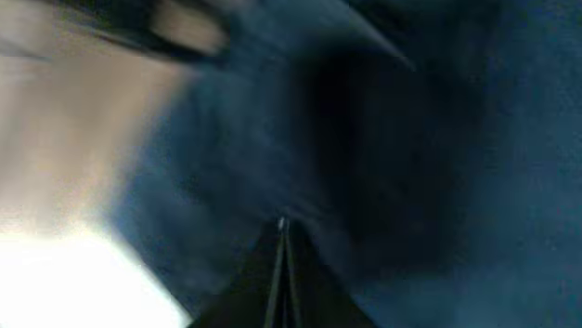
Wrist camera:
checking depth order, pixel 249,308 or pixel 109,306 nearer the camera? pixel 249,308
How far is pixel 125,286 from where the picture was taken? 0.274 m
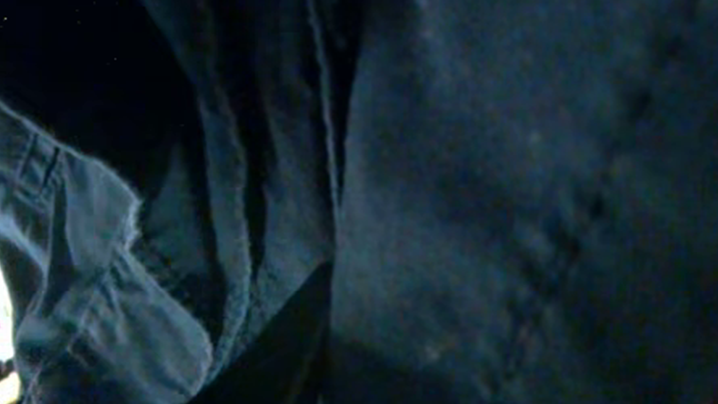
checking depth order, pixel 625,115 or pixel 363,265 nearer the camera? pixel 625,115
How far is pixel 533,188 from where the picture was taken? 0.060 m
